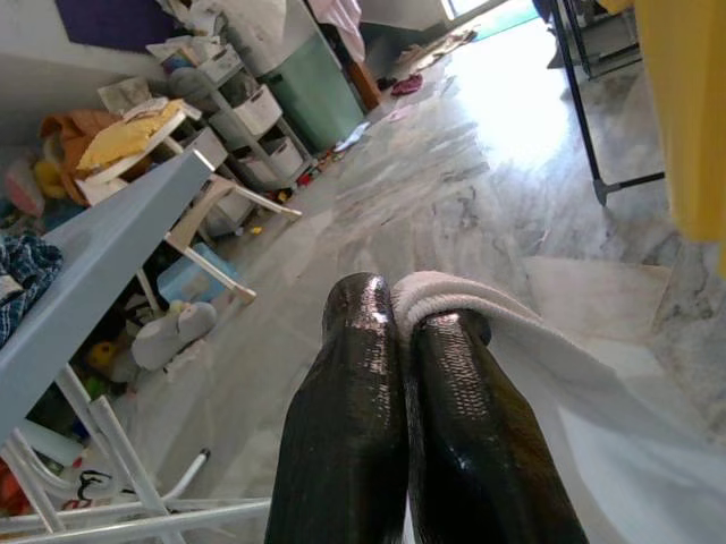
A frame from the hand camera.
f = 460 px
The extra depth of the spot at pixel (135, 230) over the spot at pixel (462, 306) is 45.9 centimeters.
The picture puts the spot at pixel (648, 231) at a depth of 105.2 centimeters.
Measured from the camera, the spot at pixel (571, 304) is 102.1 centimeters away.
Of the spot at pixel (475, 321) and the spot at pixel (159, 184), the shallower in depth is the spot at pixel (475, 321).
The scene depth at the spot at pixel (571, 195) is 127.6 centimeters.
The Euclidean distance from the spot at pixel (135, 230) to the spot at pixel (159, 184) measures 8.9 centimeters.
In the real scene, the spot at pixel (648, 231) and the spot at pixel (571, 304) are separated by 25.6 centimeters, point to point.
